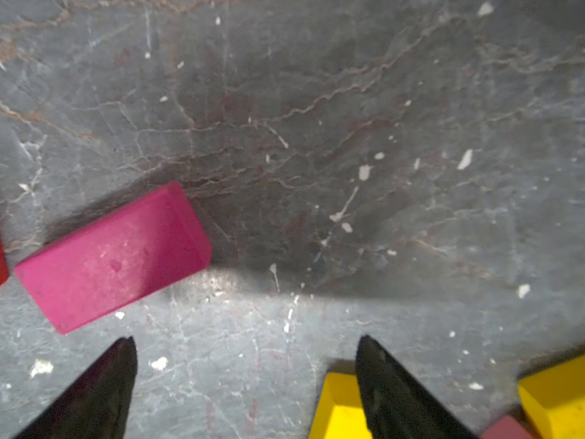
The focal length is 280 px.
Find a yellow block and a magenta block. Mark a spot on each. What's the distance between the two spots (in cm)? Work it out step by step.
Yellow block: at (341, 424), depth ≈ 11.3 cm
Magenta block: at (141, 248), depth ≈ 9.1 cm
Gap across the image ≈ 10.1 cm
Depth gap = 11.3 − 9.1 = 2.2 cm
Distance = √(gap across the image² + depth gap²) = √(10.1² + 2.2²) = 10.3 cm
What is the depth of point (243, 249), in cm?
10.9
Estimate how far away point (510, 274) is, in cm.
11.4
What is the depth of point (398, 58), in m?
0.092
